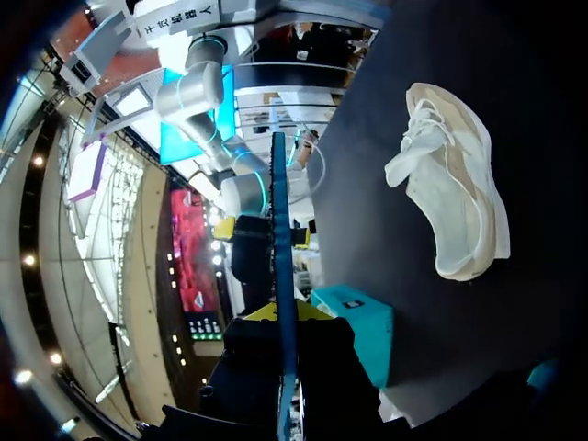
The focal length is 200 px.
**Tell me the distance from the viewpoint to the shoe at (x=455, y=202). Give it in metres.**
0.186 metres

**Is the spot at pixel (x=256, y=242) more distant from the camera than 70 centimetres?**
no

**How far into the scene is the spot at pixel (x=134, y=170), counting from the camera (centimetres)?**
411.1 centimetres

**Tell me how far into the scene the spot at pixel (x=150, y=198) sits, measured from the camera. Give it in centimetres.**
484.8 centimetres

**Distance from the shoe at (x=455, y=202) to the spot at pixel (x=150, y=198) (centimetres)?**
661.6 centimetres

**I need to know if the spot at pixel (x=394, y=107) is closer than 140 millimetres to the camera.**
no

